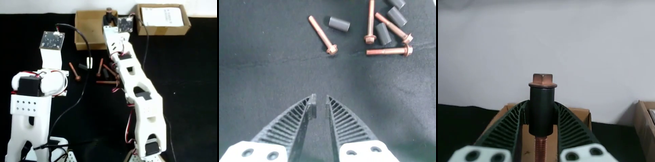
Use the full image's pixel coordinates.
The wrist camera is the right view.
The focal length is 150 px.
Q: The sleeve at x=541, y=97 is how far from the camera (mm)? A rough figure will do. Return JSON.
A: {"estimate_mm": 114}
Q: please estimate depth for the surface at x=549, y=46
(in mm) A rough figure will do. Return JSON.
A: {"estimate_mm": 258}
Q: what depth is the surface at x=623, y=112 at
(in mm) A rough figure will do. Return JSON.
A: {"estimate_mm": 278}
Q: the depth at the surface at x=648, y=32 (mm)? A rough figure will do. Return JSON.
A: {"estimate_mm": 219}
